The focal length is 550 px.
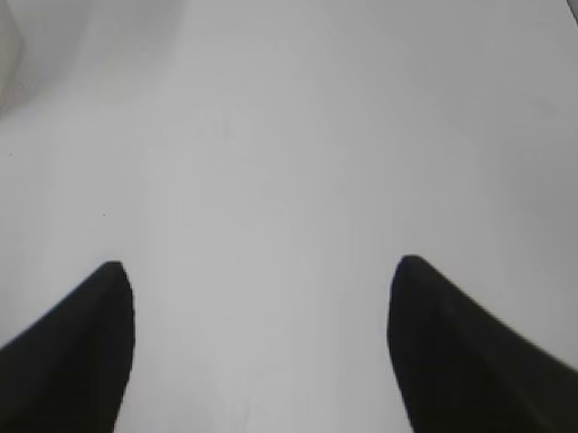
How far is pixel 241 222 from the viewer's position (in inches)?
15.16

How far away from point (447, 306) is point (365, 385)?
0.816ft

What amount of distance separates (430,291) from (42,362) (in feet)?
0.213

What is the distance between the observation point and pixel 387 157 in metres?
0.423

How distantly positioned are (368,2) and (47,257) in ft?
1.202

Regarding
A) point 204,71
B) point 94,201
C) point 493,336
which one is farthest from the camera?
point 204,71

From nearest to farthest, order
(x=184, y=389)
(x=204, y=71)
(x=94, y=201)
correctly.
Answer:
(x=184, y=389), (x=94, y=201), (x=204, y=71)

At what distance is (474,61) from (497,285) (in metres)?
0.216

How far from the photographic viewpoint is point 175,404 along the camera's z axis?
319 millimetres

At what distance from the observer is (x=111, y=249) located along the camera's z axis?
369 mm

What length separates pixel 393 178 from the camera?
1.353 ft

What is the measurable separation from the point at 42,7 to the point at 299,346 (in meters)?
0.393

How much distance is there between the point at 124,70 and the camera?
1.512ft

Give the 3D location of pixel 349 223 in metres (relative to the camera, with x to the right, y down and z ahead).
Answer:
(0.042, 0.005, 0.389)

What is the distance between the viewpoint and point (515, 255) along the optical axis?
382 millimetres

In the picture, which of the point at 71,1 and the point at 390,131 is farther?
the point at 71,1

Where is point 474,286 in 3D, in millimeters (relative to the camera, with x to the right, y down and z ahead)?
(120, 45, 368)

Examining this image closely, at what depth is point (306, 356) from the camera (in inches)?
13.27

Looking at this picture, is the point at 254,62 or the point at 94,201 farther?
the point at 254,62

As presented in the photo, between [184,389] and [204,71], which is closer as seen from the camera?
[184,389]

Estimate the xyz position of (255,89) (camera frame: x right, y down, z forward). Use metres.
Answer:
(-0.028, -0.106, 0.455)

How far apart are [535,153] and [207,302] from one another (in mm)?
273

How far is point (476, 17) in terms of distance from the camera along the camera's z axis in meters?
0.518
